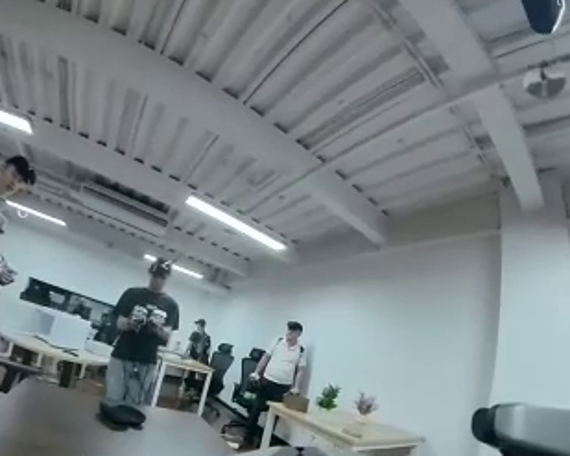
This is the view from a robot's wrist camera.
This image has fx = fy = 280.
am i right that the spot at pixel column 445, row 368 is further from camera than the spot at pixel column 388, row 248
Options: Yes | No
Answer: No
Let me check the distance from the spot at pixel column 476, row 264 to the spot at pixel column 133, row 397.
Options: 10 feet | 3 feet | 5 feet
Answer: 10 feet
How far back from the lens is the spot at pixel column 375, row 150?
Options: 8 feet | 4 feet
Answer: 8 feet
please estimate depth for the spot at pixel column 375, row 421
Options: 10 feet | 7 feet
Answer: 7 feet
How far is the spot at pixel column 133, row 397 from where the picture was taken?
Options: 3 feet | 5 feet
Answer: 5 feet
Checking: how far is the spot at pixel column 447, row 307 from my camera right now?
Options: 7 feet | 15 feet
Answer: 7 feet
